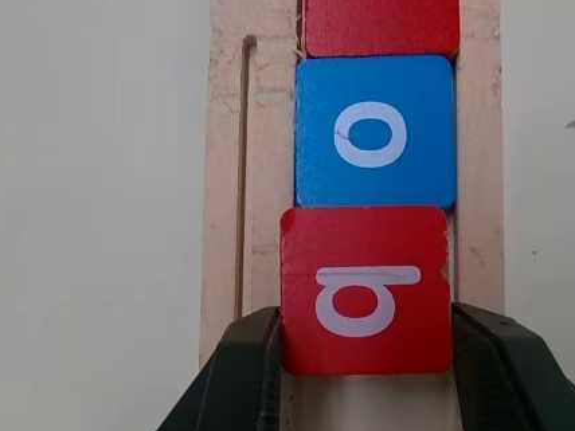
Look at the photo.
Is there more horizontal room between the blue block at (375, 116) and the right edge of the photo than between it and the left edge?
Answer: No
Turning the picture 90 degrees clockwise into portrait, which half would hold the blue block at (375, 116), the top or bottom?
Answer: Bottom
